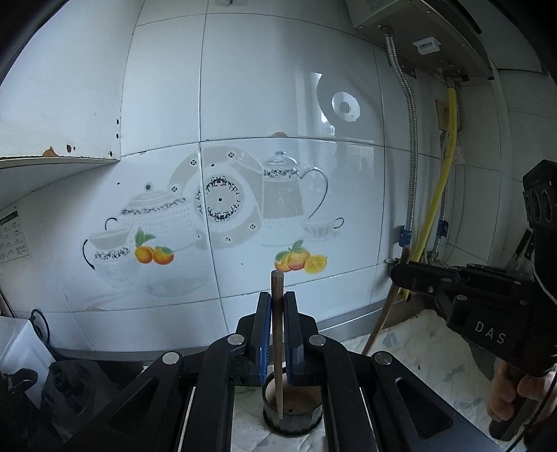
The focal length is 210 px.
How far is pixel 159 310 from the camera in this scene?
0.32 m

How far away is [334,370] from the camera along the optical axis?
6.2 centimetres

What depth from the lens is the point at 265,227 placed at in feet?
1.08

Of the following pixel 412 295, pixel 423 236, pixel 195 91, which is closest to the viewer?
pixel 195 91

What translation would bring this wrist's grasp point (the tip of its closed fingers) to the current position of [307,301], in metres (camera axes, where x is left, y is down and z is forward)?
(-0.055, 0.082, 0.272)

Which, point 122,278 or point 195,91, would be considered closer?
point 195,91

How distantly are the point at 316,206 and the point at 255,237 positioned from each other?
4.36 inches

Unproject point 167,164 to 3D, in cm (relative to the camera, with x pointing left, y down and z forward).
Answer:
(15.4, -10.7, 25.4)

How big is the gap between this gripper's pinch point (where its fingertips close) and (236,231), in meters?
0.20

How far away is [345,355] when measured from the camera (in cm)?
6.8

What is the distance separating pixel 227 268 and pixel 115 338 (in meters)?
0.29

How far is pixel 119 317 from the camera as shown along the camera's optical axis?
0.965 feet

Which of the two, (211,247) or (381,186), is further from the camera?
(381,186)

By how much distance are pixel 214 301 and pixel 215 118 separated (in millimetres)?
288

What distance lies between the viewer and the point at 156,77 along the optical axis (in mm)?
201

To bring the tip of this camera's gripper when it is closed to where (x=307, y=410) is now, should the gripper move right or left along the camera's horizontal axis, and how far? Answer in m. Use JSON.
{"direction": "right", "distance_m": 0.042}

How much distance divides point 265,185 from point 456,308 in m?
0.28

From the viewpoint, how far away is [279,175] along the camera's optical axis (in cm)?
30.9

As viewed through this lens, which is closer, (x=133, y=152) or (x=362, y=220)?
(x=133, y=152)

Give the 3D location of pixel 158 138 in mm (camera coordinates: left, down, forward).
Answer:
(167, -143, 237)

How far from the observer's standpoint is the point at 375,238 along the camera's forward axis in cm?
40.7

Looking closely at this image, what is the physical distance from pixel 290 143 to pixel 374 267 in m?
0.31

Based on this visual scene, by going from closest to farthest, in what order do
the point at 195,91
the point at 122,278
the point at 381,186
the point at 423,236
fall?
1. the point at 195,91
2. the point at 122,278
3. the point at 381,186
4. the point at 423,236

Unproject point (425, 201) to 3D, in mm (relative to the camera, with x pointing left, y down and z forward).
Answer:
(-357, -97, 427)

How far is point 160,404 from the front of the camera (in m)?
0.04

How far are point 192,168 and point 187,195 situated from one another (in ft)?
0.13

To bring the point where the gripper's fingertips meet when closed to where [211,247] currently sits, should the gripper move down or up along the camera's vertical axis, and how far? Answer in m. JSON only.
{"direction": "up", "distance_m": 0.027}
